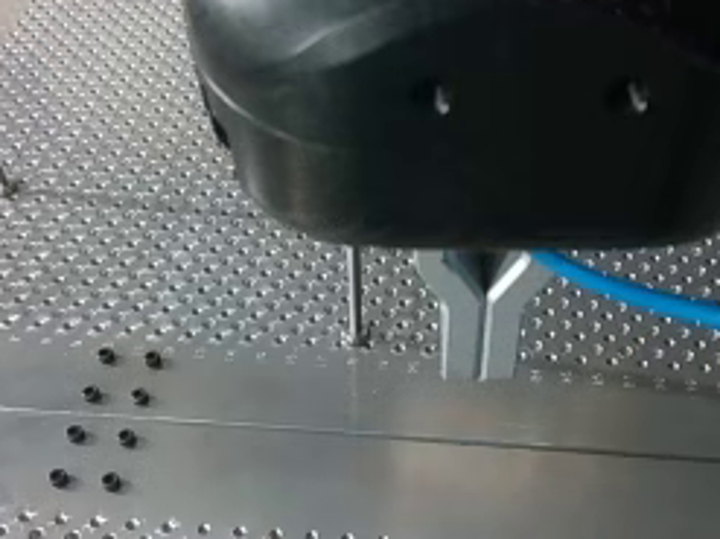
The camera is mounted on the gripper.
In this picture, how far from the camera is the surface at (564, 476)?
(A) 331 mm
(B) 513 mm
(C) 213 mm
B
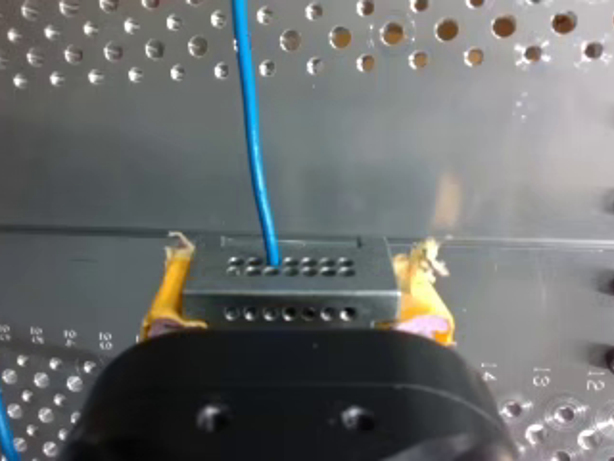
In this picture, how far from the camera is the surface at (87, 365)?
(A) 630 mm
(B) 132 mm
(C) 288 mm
C
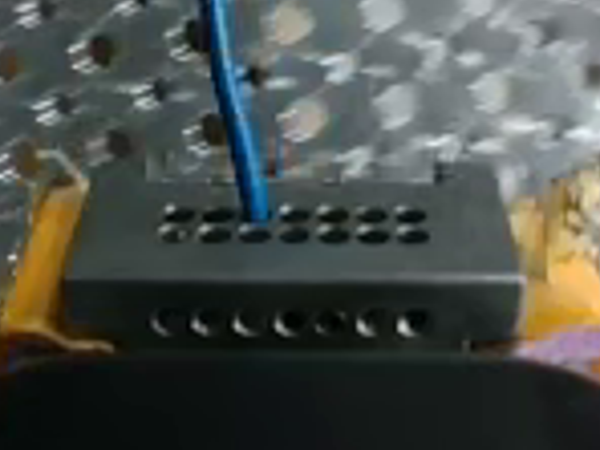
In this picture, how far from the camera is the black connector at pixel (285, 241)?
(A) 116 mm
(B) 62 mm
A
